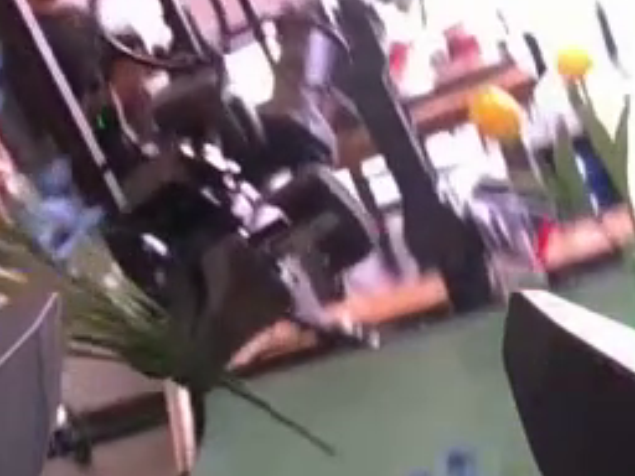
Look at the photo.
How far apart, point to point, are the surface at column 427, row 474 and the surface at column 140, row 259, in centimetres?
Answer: around 42.1 centimetres
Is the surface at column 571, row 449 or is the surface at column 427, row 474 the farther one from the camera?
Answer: the surface at column 427, row 474
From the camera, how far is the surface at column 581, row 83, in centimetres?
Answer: around 76.1 centimetres
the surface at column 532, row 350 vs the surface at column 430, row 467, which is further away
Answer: the surface at column 430, row 467
